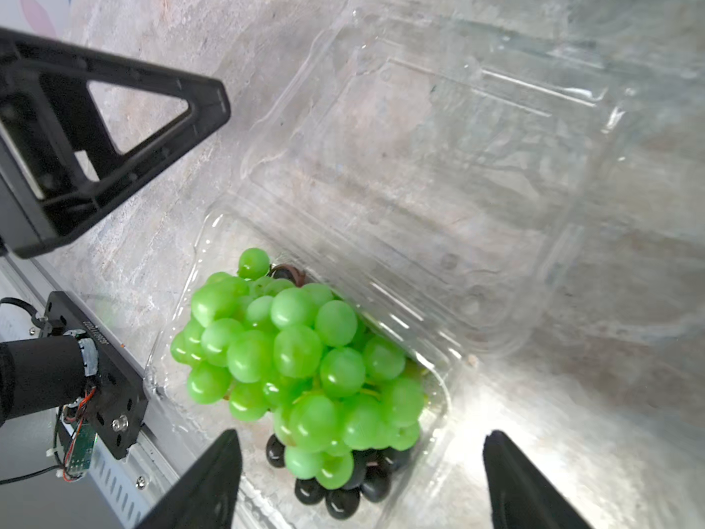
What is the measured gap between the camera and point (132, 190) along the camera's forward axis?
13.7 cm

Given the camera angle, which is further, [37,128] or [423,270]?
[423,270]

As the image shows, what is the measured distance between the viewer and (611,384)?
0.15 m

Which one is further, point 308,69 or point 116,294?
point 116,294

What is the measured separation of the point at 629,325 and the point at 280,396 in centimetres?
16.4

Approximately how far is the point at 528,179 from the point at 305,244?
0.15 metres

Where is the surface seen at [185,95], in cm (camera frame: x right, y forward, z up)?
(-6.8, 14.2, 6.5)

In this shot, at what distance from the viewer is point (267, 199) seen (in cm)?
26.7

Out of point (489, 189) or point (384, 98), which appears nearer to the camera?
point (489, 189)

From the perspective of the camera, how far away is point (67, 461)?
348 millimetres

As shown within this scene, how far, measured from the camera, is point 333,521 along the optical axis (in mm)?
226

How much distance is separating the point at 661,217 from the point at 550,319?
2.58 inches

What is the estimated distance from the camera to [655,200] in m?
0.15

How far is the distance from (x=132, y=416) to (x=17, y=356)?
0.363 feet

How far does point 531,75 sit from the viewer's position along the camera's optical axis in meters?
0.17

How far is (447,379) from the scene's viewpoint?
0.19 metres

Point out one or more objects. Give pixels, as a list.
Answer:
- clear container (431,137)

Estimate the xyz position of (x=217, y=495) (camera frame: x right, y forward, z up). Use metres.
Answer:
(-0.026, 0.068, -0.041)
